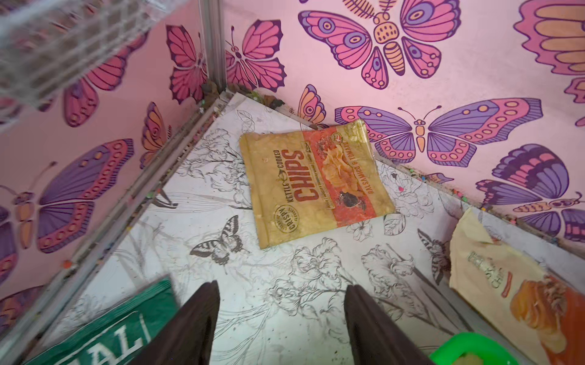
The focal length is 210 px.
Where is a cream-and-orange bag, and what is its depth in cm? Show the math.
Pixel: (315, 184)
Endpoints: (300, 131), (327, 229)
Apparent size = sqrt((327 - 300)**2 + (229 - 131)**2) = 102 px
Physical size ~ 21.1 cm
Distance = focal length * physical size / apparent size = 210 * 21.1 / 102 = 43.4 cm
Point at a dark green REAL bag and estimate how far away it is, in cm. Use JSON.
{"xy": [110, 340], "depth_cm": 25.7}
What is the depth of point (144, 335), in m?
0.26
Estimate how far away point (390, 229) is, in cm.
40.7
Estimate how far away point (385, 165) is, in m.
0.48
